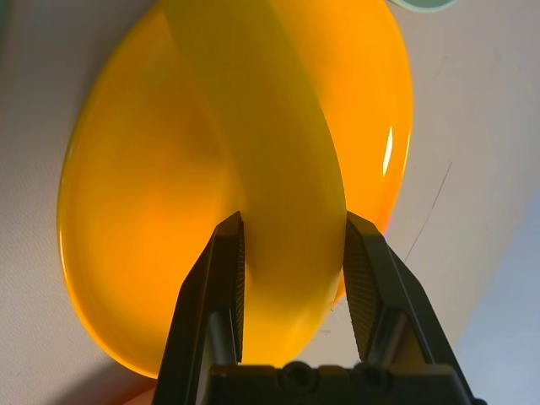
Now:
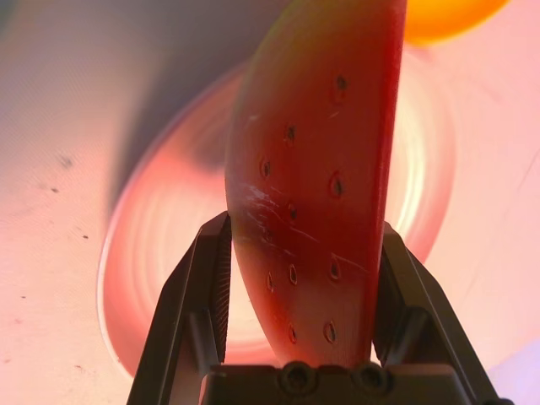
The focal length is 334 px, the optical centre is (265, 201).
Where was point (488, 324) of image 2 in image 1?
out of view
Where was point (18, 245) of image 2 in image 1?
out of view
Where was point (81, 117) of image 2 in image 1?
out of view
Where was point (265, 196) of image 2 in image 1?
moved
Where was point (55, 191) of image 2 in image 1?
out of view
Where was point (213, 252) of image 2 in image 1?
on the gripper
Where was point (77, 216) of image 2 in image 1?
out of view
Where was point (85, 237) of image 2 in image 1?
out of view
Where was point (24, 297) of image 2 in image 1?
out of view
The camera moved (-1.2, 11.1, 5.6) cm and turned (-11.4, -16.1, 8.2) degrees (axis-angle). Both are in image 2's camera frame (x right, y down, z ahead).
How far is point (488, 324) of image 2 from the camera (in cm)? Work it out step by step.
Same point in image 1: out of view, so can't triangulate
Estimated depth ~ 40.1 cm
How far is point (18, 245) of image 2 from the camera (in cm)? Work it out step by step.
Same point in image 1: out of view, so can't triangulate
Estimated depth ~ 12.0 cm
